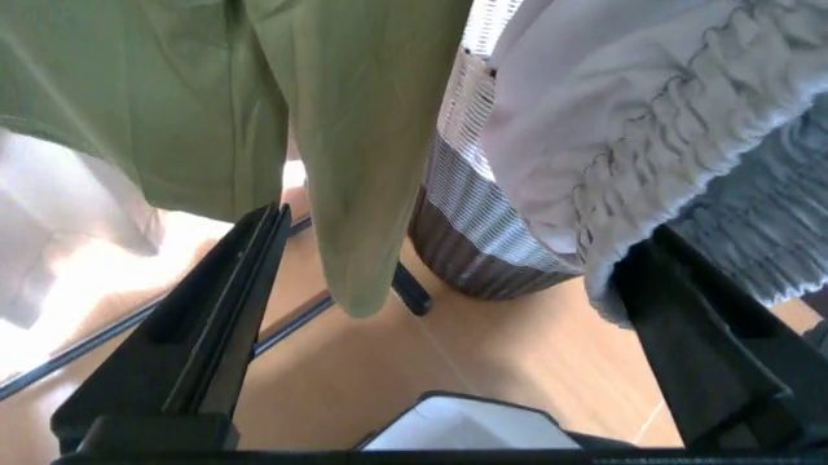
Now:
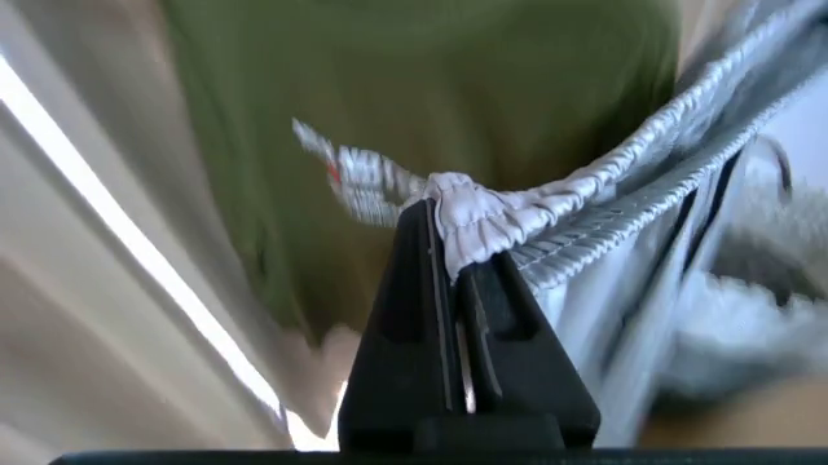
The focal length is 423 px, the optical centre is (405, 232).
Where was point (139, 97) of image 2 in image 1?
out of view
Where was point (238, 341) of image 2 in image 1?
out of view
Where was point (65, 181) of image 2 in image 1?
out of view
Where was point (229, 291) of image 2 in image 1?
out of view
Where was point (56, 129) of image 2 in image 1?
out of view
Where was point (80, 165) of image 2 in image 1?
out of view
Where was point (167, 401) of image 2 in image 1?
out of view
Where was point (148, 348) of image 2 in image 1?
out of view
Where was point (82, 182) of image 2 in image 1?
out of view
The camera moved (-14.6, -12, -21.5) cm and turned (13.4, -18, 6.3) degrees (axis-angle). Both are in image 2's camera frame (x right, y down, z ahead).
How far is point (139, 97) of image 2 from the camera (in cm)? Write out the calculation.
Same point in image 1: out of view, so can't triangulate
Depth by eye ≈ 42.6 cm
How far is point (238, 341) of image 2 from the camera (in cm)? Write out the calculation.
Same point in image 1: out of view, so can't triangulate
Depth by eye ≈ 66.8 cm
